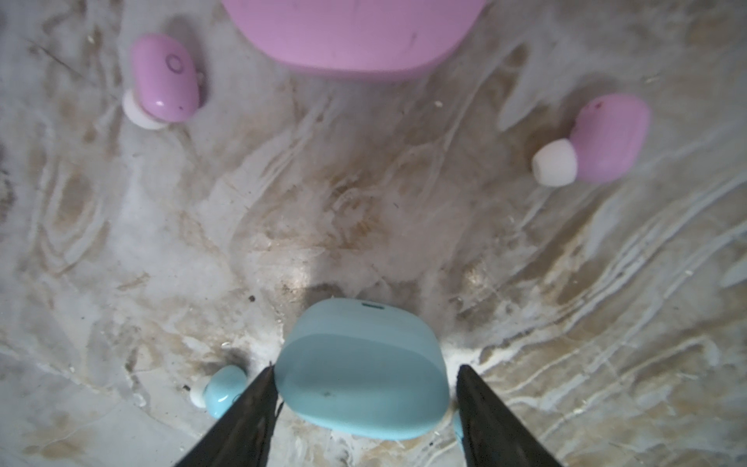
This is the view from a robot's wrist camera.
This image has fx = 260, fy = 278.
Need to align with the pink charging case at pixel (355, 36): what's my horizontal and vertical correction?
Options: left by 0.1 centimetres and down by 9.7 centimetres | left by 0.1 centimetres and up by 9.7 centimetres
left by 0.1 centimetres and up by 9.7 centimetres
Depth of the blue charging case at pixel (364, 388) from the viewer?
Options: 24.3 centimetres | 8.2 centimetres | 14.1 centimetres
8.2 centimetres
